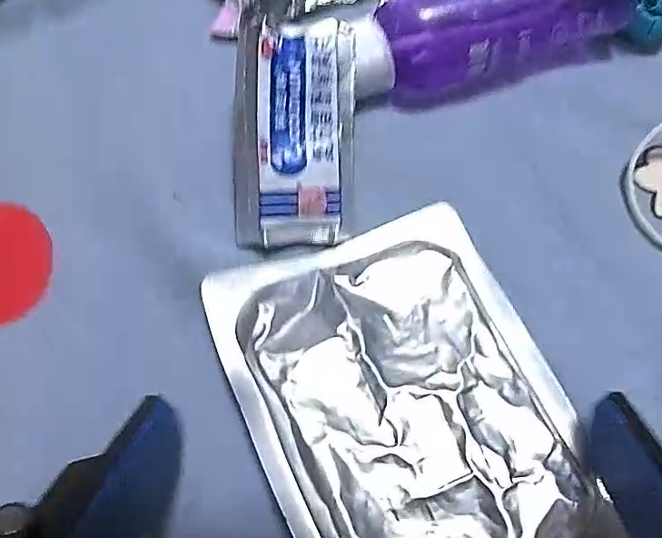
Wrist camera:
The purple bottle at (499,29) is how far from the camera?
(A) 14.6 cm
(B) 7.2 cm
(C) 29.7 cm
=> A
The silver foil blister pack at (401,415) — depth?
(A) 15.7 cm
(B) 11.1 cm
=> B
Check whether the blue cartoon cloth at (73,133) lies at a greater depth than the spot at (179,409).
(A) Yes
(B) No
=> A
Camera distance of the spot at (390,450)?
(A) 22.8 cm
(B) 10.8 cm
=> B
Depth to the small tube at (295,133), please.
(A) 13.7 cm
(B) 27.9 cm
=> A
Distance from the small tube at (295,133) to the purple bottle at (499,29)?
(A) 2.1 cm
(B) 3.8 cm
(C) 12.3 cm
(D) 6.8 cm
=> D
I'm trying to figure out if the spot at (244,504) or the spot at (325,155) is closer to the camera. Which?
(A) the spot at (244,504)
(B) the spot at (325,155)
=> A
